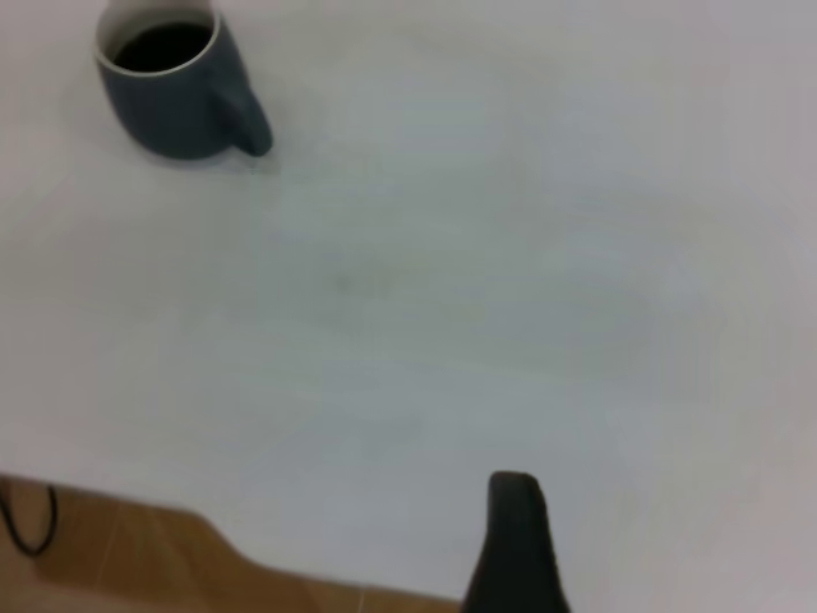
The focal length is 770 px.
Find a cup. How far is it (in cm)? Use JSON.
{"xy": [171, 109], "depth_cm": 50.9}
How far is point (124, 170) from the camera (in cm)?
56.0
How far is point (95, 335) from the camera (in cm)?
51.1
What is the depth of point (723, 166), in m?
0.56
